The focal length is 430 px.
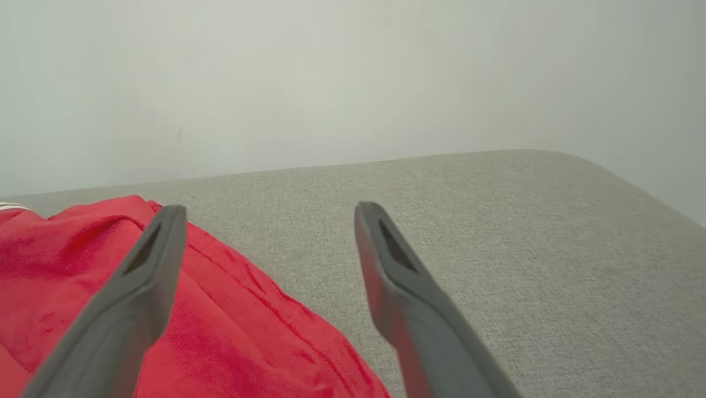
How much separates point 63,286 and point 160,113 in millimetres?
391

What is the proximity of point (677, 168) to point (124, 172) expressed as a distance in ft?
2.890

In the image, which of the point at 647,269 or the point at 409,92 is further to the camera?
the point at 409,92

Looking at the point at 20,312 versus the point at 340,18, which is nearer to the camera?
the point at 20,312

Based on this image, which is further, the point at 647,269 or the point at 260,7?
the point at 260,7

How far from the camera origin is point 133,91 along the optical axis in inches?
22.34

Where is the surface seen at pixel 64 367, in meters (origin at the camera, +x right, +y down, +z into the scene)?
(-0.045, 0.027, 0.059)

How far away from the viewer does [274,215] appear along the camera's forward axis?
361 mm

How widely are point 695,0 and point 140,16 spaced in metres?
0.763

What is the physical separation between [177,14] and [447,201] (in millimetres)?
433

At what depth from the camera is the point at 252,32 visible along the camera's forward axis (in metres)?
0.566

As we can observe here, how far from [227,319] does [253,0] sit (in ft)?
1.547

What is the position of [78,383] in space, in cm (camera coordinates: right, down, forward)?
(-4.2, 2.8, 5.8)

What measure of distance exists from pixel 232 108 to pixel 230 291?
0.403 m

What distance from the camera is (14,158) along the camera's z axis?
575 mm

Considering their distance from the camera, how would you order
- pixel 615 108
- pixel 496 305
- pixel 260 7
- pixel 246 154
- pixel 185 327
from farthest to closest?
pixel 615 108 > pixel 246 154 > pixel 260 7 > pixel 496 305 > pixel 185 327

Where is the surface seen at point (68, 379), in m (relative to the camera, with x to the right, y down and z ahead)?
(-0.043, 0.028, 0.058)

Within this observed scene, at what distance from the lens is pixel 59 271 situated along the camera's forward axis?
10.56 inches

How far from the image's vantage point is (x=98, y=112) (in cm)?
57.1

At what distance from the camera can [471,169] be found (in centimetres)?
46.4

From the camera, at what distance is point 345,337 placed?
243 mm

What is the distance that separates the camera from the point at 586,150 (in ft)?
2.333

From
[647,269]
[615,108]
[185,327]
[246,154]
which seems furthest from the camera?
[615,108]
